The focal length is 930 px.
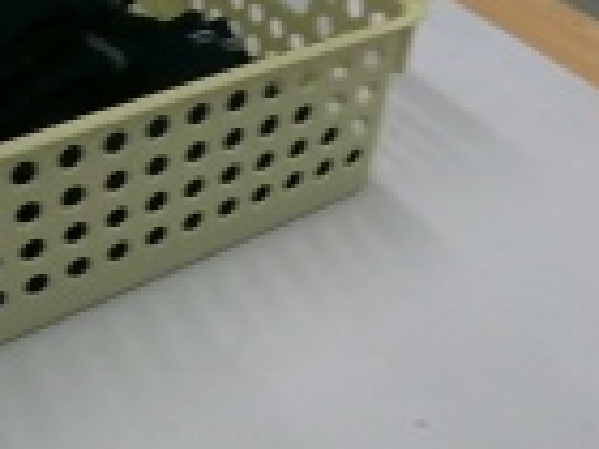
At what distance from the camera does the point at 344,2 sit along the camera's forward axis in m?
0.368

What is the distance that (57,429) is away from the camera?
0.284m

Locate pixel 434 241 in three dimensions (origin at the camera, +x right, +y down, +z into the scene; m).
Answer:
(0.053, 0.007, 0.369)

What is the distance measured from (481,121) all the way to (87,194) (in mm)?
214

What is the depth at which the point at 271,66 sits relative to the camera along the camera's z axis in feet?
0.991

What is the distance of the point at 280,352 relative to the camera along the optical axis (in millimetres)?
317

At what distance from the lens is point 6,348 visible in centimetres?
30.8

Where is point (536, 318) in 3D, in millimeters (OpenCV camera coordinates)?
(88, 35, 341)

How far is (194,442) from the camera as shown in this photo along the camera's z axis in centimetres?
28.4

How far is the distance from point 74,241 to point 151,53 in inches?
4.81

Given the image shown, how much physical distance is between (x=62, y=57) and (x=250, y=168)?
3.75 inches

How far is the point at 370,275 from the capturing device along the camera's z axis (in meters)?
0.351

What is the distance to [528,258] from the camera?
366mm

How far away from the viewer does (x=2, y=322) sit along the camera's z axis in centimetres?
30.0

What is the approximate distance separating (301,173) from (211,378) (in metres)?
0.090

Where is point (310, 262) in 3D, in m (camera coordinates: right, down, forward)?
(0.004, 0.015, 0.354)
